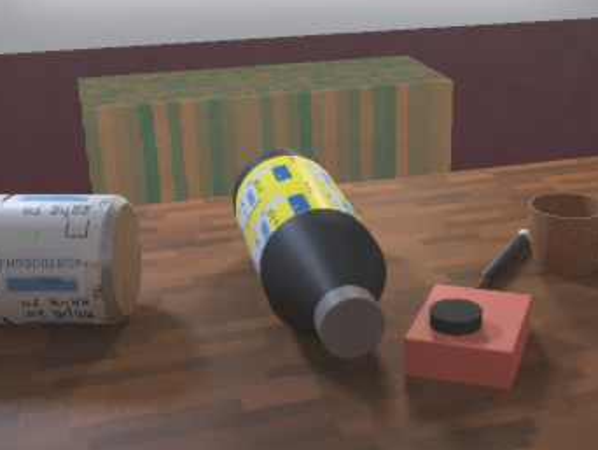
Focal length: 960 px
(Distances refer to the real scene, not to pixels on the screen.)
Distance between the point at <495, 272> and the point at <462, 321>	0.105m
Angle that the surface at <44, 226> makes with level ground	38°
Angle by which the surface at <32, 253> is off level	61°
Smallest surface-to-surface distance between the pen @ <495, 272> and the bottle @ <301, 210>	0.059m
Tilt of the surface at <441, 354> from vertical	0°
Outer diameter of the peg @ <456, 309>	0.025m
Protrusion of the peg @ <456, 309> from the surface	0.007m
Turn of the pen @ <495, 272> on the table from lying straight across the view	60°
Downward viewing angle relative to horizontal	21°
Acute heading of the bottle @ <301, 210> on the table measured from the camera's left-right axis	79°
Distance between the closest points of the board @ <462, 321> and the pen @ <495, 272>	0.027m
